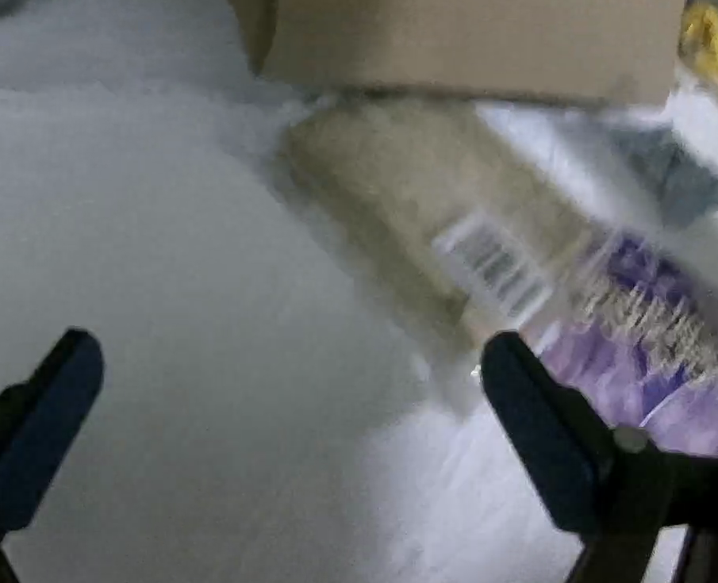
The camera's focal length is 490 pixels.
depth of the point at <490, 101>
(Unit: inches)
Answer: 9.6 in
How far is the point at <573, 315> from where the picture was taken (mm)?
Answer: 176 mm
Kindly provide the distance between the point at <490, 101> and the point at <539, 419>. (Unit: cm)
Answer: 20.2 cm
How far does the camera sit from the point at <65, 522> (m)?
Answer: 0.103 m
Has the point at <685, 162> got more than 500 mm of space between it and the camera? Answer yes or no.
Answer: No
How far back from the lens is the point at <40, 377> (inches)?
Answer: 3.1 in
